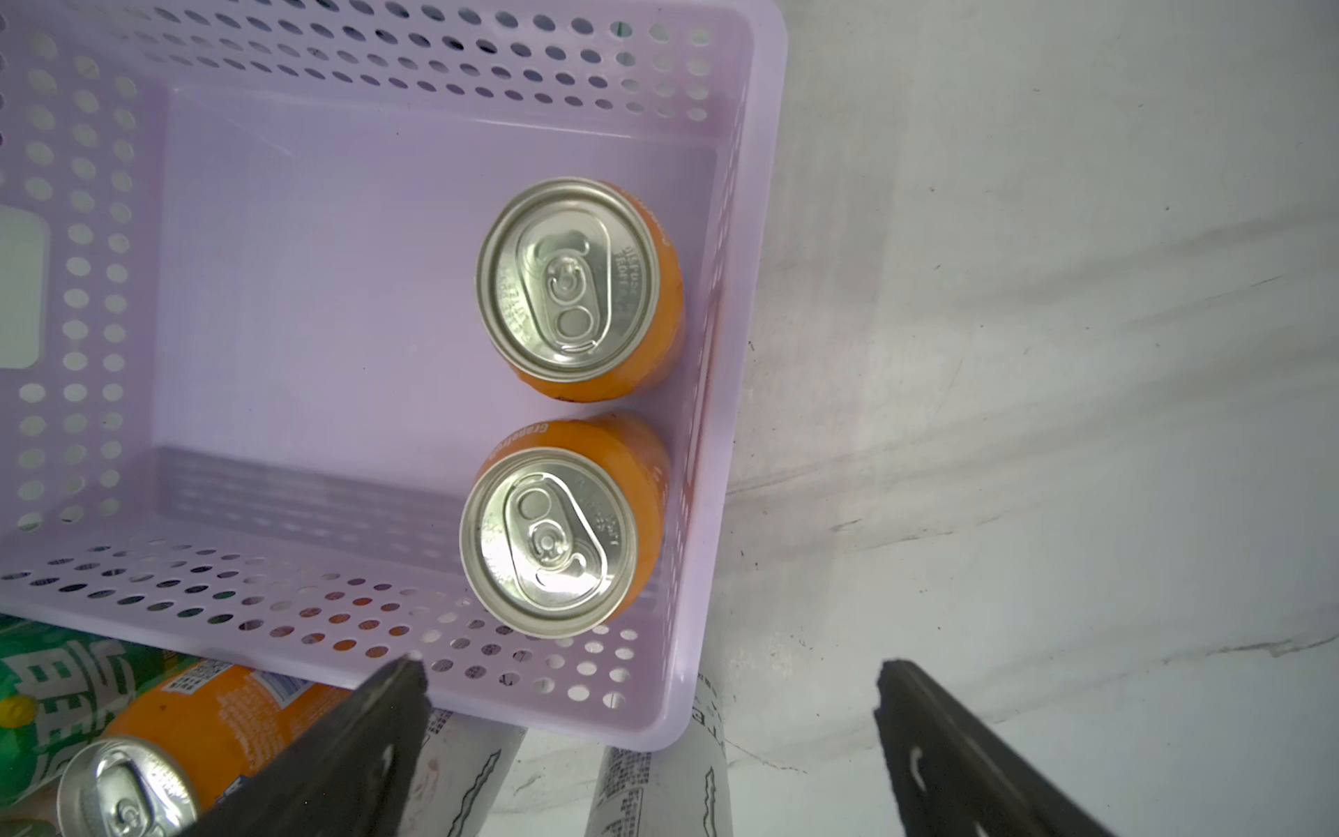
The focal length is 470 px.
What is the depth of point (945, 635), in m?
0.244
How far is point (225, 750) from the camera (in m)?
0.168
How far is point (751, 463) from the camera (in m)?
0.246
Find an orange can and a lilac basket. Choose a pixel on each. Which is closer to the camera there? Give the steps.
Orange can: at (565, 507), depth ≈ 13.9 cm
Lilac basket: at (262, 164), depth ≈ 25.7 cm
Comparison: 13.9 < 25.7
Closer: orange can
